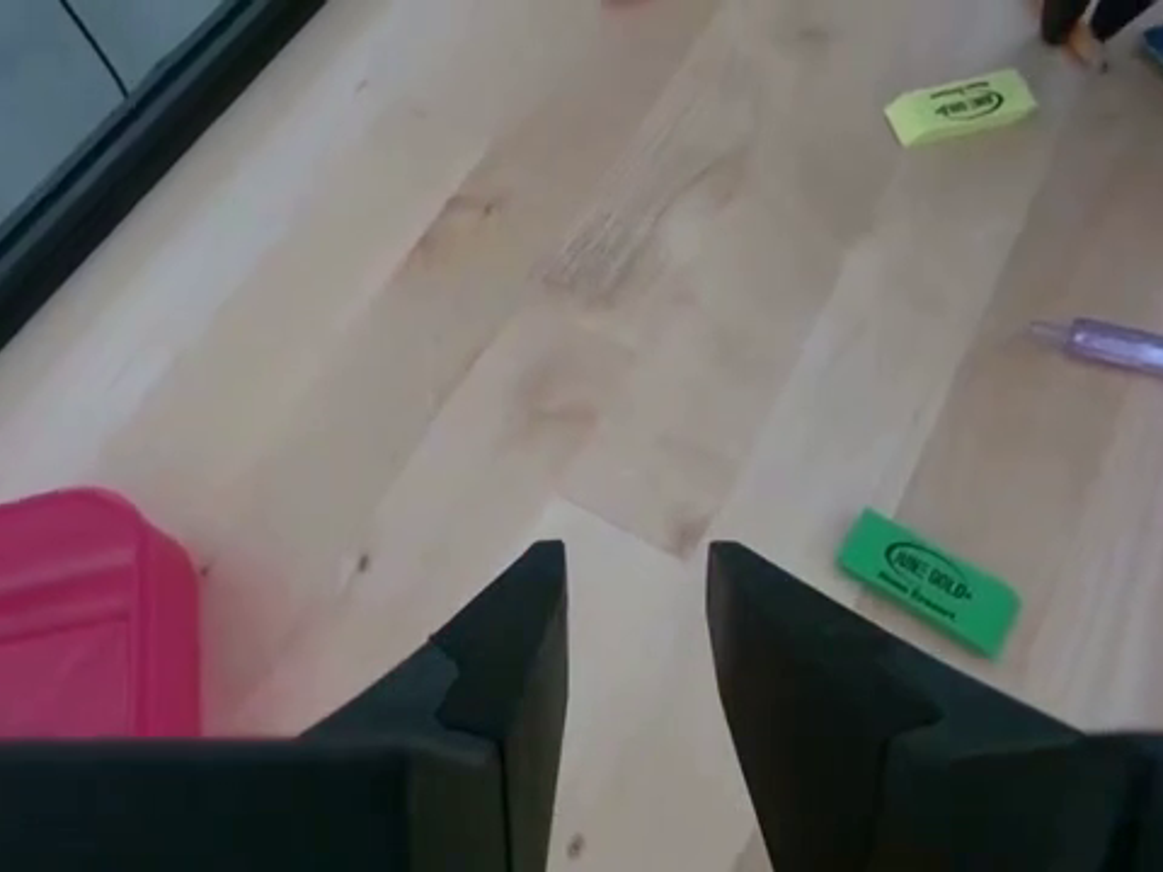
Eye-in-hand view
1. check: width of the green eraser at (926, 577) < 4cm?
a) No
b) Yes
b)
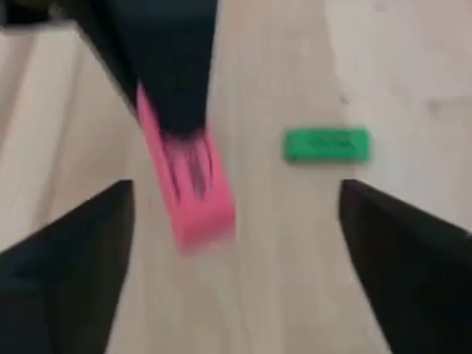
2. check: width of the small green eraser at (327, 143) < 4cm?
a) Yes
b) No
a)
